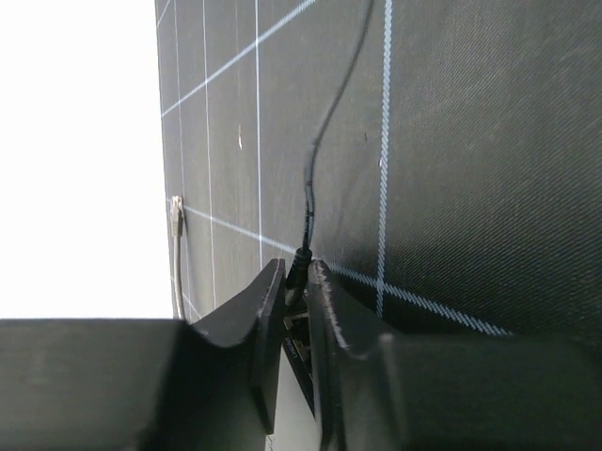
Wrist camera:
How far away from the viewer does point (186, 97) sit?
34.6 cm.
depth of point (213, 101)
27.6 cm.
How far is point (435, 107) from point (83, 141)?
50.0 cm.
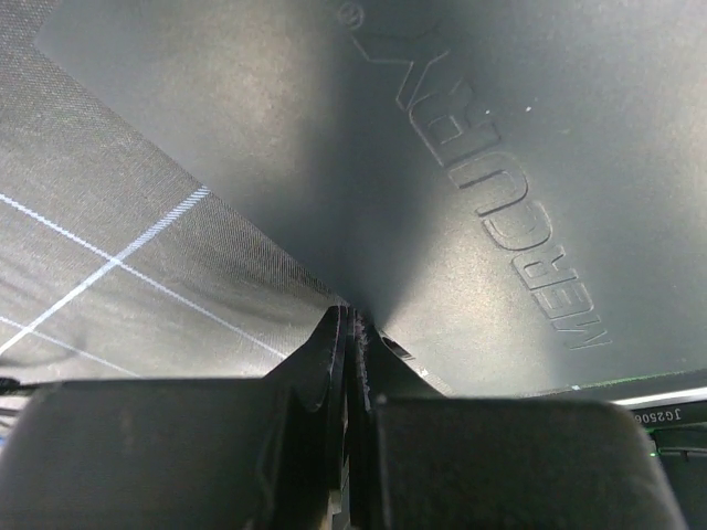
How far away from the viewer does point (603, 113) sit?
8.2 cm.
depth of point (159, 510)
2.9 cm.
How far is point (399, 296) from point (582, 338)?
6.2 cm.
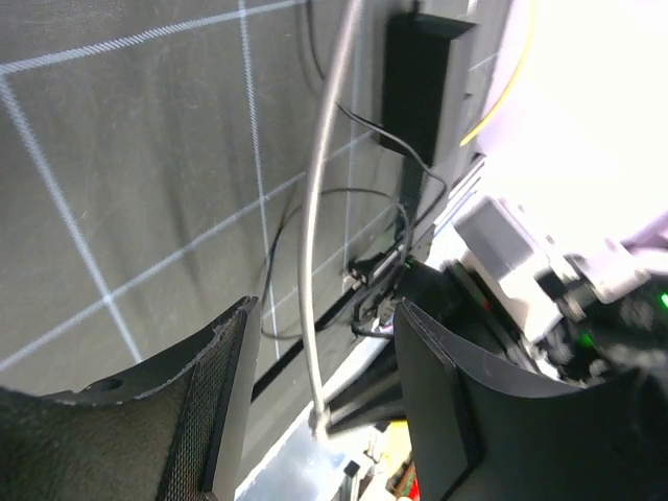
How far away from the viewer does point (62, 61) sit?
14.3 cm.
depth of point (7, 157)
14.2 cm.
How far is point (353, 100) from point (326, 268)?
15.5 cm.
